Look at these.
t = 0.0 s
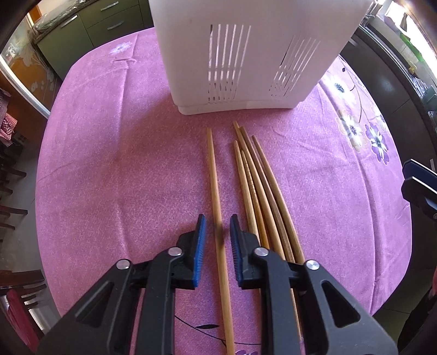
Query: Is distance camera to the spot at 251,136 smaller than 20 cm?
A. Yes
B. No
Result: A. Yes
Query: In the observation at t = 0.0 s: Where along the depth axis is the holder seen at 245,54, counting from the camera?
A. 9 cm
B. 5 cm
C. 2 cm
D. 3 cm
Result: A. 9 cm
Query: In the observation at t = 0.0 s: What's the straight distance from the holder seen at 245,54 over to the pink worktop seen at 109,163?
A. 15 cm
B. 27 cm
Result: A. 15 cm
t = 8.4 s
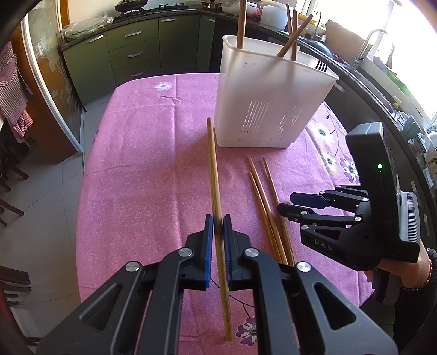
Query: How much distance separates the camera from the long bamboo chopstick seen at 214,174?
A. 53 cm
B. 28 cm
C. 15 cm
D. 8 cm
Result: C. 15 cm
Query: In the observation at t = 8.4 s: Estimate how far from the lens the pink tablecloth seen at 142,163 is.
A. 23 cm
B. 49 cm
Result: A. 23 cm
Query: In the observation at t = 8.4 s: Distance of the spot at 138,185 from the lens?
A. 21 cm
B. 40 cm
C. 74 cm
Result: A. 21 cm
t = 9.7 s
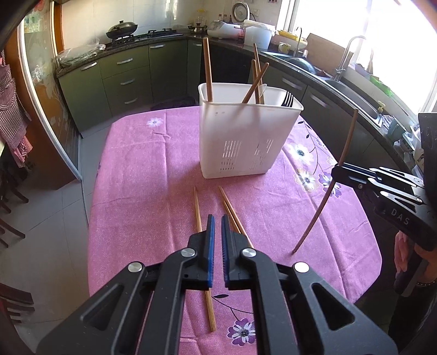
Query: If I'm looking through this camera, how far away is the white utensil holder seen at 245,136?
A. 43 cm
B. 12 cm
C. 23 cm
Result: C. 23 cm
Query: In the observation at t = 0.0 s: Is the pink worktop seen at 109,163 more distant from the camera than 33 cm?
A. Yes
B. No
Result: B. No
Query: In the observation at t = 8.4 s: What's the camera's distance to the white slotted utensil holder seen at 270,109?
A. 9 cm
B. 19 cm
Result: B. 19 cm
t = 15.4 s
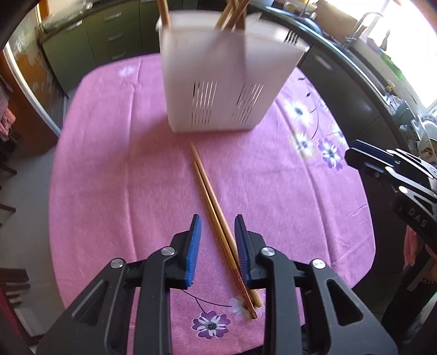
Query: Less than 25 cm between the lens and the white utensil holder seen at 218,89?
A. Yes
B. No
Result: A. Yes
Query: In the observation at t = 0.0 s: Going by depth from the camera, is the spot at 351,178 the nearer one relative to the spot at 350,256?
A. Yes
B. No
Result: B. No
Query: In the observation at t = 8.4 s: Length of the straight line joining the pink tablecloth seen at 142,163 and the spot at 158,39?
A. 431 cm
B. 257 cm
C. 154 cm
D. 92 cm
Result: C. 154 cm
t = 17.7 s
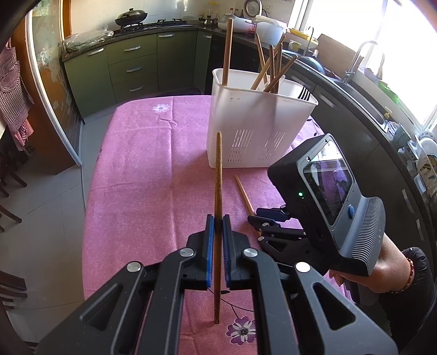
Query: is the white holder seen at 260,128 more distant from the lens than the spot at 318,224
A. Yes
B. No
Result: A. Yes
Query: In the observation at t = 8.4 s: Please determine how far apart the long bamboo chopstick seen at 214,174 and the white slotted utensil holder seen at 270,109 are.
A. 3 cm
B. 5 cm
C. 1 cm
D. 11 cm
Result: D. 11 cm
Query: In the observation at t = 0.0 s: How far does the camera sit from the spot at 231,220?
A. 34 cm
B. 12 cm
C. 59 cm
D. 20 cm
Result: B. 12 cm
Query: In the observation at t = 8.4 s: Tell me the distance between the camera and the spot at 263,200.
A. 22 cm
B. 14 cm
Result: A. 22 cm
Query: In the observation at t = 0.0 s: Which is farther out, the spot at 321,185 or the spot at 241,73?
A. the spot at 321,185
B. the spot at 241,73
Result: A. the spot at 321,185
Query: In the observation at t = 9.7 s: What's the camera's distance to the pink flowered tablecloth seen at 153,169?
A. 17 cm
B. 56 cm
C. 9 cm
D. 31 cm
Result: D. 31 cm
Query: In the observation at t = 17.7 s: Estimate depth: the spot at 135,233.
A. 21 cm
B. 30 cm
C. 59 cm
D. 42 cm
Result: A. 21 cm
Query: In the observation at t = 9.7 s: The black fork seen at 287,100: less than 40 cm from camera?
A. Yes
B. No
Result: A. Yes
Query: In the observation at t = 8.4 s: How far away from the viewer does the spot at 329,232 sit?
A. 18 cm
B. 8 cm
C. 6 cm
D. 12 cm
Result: D. 12 cm
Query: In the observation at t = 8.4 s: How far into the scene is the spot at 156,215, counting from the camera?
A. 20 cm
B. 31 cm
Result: A. 20 cm
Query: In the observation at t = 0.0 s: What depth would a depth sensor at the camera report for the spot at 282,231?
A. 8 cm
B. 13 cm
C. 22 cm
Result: B. 13 cm
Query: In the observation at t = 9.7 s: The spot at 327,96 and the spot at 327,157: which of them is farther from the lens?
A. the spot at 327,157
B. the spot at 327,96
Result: B. the spot at 327,96
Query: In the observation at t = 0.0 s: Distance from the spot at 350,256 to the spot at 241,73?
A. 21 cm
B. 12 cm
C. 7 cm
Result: A. 21 cm
